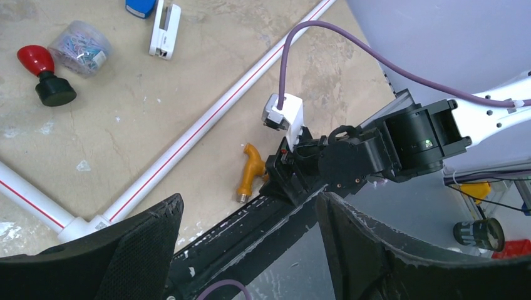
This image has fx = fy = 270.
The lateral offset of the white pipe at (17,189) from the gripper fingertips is 29.3 cm to the left.
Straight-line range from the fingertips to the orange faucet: 34.4 cm.
